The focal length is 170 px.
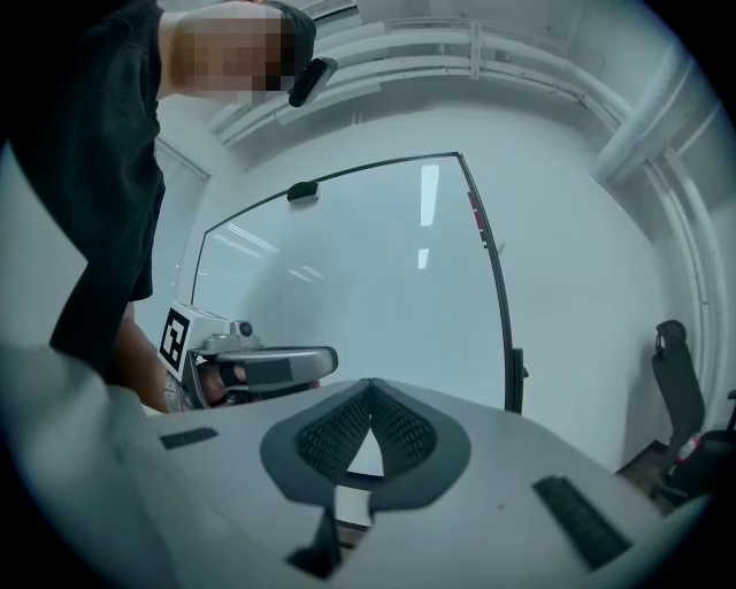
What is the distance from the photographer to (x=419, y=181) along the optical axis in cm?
44.4

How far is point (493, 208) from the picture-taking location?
0.708 meters

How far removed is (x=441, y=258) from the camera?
0.394m

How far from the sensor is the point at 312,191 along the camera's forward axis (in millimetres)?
517

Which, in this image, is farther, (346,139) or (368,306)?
(346,139)

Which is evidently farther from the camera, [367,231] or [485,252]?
[367,231]

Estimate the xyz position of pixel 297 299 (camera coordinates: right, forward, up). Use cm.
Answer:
(-20.7, 48.5, -1.9)

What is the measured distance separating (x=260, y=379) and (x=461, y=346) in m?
0.376

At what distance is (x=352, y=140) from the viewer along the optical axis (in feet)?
3.440

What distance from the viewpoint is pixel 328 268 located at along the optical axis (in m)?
0.473

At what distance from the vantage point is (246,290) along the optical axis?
1.827ft

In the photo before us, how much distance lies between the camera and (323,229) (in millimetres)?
500

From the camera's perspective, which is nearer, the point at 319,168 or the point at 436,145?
the point at 436,145

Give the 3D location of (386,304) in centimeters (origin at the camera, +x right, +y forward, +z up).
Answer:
(4.5, 41.2, -2.6)

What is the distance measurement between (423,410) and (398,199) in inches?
19.72

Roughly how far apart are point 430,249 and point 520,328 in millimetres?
605

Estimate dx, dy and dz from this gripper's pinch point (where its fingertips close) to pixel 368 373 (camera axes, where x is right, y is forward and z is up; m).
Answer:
(0.008, 0.286, -0.138)

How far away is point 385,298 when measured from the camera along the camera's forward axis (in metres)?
0.415

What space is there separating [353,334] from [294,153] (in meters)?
1.643

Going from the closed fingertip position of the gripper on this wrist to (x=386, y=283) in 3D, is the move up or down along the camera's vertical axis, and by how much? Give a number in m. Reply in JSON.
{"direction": "up", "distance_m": 0.077}

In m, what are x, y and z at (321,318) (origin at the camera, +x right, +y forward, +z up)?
(-0.125, 0.453, -0.067)

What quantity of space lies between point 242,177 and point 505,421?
2.214 m

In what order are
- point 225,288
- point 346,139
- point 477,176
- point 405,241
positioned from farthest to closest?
point 346,139
point 477,176
point 225,288
point 405,241

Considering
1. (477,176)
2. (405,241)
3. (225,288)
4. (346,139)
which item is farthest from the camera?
(346,139)

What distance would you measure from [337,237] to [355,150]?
1004 mm

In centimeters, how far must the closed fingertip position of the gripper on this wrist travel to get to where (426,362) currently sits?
31.1

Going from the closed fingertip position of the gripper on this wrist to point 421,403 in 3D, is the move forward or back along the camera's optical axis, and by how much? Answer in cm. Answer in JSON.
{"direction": "back", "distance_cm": 3.3}
